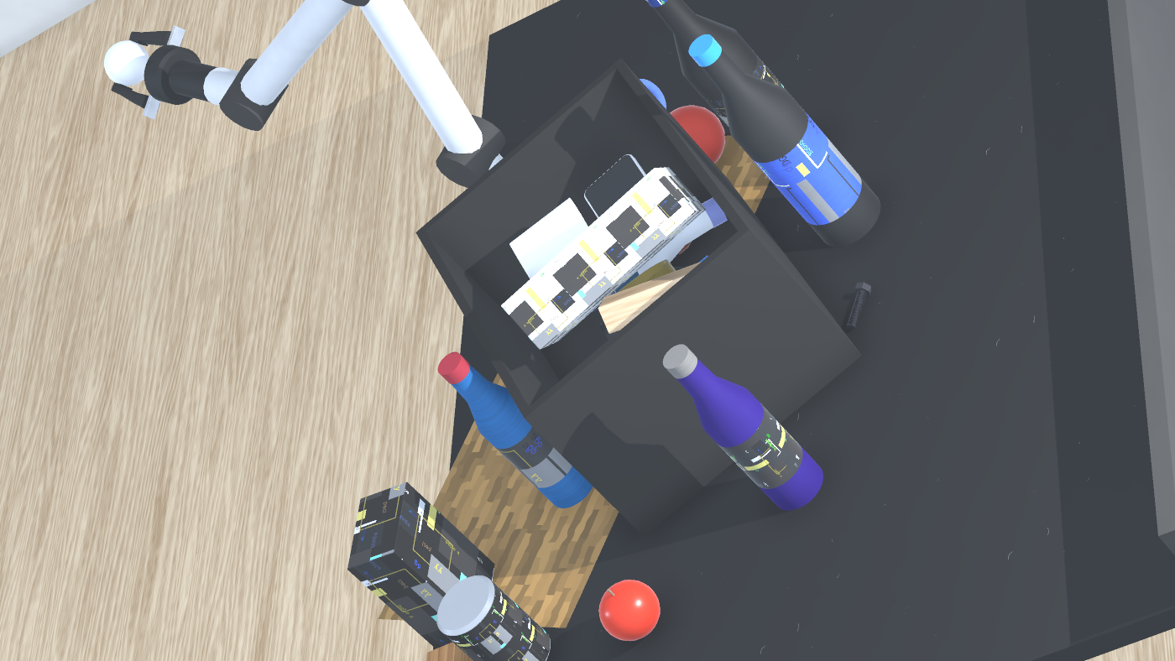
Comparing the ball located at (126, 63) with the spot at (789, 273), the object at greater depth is the ball located at (126, 63).
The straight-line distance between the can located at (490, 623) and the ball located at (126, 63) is 107cm.
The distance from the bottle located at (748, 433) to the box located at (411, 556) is 41cm.
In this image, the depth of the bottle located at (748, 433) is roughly 345cm.
